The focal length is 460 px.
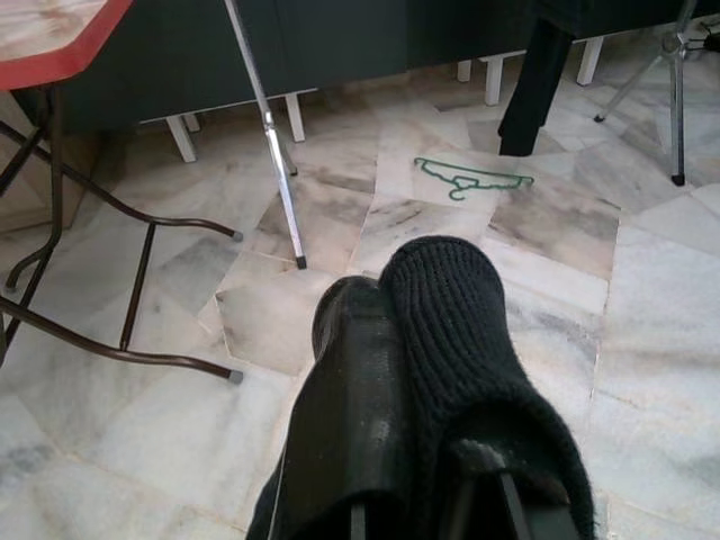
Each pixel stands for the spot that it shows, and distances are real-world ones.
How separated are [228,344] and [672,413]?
88.8cm

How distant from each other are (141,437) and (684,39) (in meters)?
1.564

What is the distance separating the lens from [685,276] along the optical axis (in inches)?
40.41

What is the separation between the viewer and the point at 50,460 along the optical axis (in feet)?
2.893

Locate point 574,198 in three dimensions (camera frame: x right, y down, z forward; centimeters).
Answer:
(58.3, -19.3, 125.6)

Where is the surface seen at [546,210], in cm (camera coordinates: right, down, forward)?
(49.5, -15.6, 123.1)

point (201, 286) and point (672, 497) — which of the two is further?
point (201, 286)

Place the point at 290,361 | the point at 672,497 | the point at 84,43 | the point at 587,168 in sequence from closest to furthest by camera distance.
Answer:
1. the point at 84,43
2. the point at 672,497
3. the point at 290,361
4. the point at 587,168

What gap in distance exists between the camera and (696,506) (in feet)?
2.357

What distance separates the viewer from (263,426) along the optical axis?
0.886 metres

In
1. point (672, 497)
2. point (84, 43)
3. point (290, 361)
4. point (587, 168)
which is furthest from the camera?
point (587, 168)

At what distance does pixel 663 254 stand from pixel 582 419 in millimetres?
498

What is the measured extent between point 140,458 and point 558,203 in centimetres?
116.1

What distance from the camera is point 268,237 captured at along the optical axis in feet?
4.208

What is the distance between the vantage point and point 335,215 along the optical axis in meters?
1.322

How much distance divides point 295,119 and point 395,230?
607 millimetres

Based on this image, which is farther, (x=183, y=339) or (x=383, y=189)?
(x=383, y=189)

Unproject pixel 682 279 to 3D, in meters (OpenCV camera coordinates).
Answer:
(0.716, 0.024, 1.020)

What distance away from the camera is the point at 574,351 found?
92.8 centimetres

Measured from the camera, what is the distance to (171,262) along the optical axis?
49.21 inches

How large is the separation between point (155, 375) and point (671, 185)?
1.396 metres

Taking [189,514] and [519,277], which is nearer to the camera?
[189,514]

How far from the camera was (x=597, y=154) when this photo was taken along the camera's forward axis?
138.4 cm
